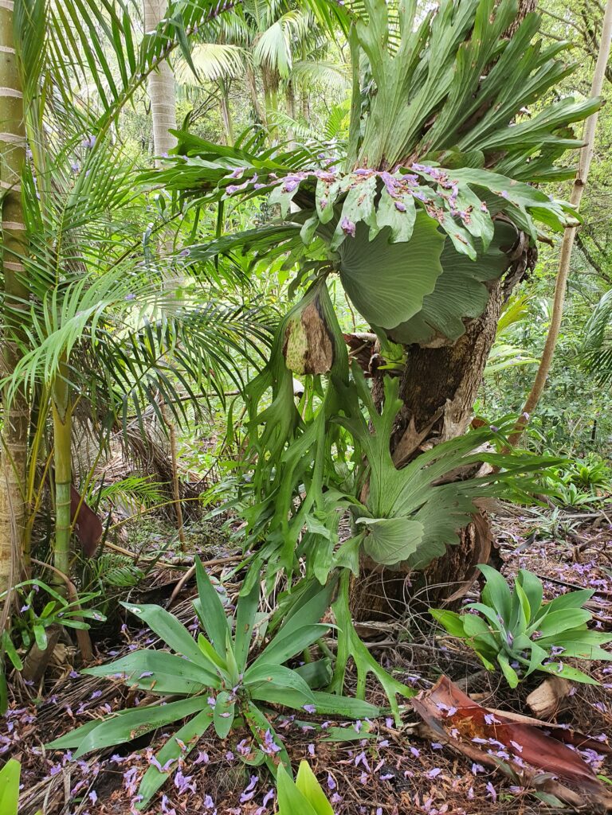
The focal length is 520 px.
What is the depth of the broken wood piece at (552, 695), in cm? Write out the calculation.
Opposite edges: (532, 713), (568, 680)
Real size ≈ 11.3 cm
Size in the image = √((568 - 532)² + (713 - 680)²) = 49 px
Depth = focal length × real size / size in the image = 520 × 11.3 / 49 = 119.9 cm
